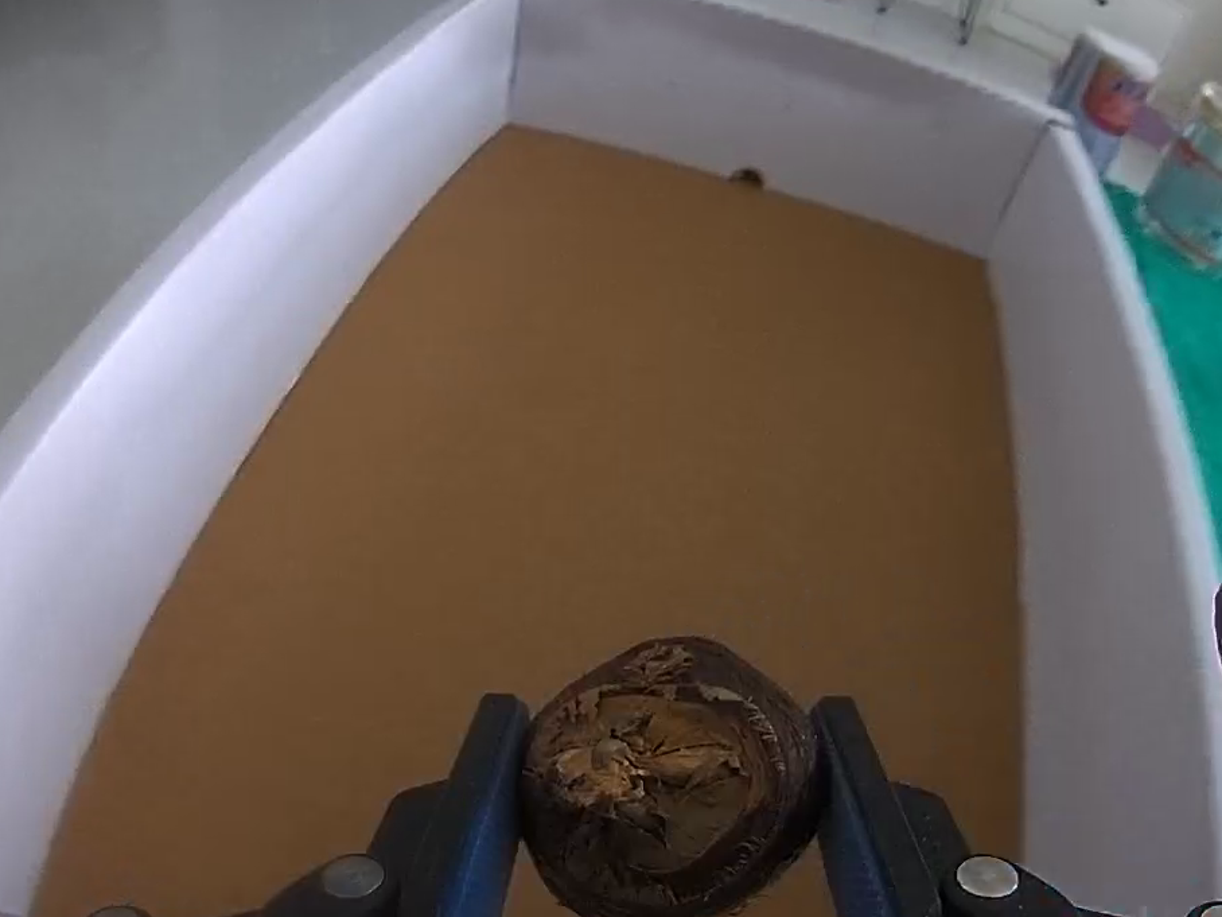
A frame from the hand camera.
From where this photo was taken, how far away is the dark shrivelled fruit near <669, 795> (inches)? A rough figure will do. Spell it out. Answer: Four inches
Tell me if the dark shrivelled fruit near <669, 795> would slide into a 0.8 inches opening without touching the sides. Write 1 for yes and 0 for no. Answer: 0
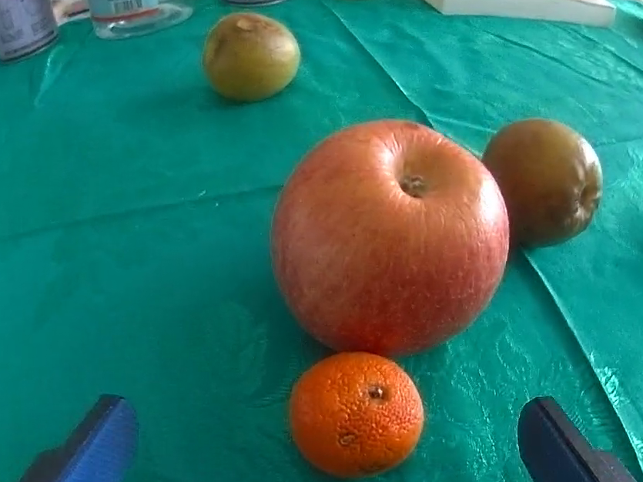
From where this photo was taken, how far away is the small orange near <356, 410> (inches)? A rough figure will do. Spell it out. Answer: Four inches
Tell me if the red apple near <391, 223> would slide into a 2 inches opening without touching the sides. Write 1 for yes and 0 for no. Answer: 0
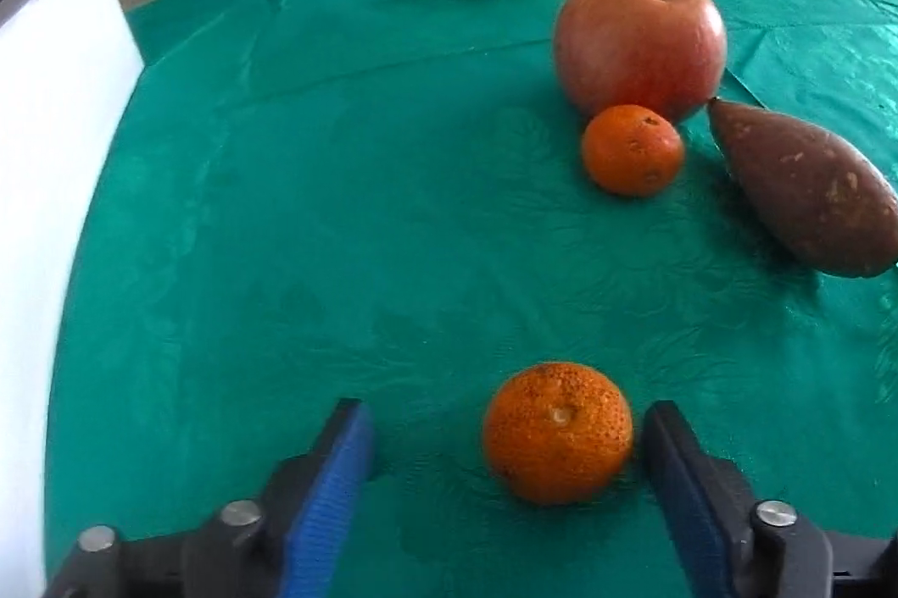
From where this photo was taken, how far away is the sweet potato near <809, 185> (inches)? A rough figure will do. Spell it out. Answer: Five inches
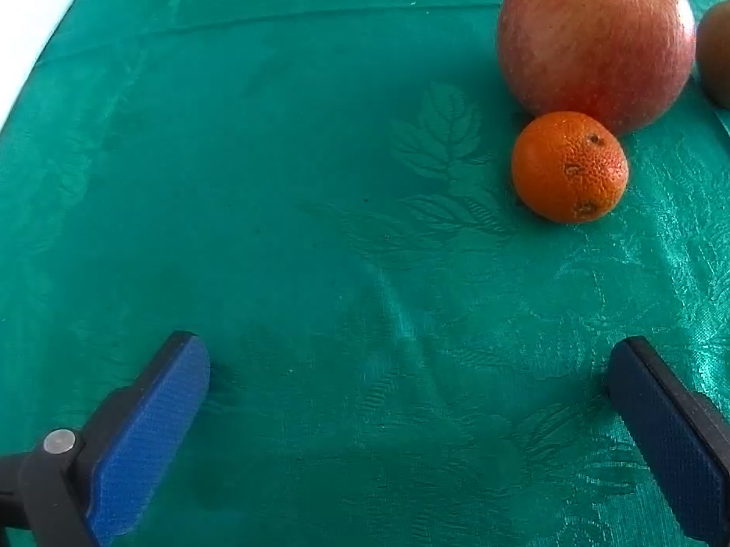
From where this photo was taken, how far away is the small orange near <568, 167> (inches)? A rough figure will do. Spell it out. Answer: Five inches
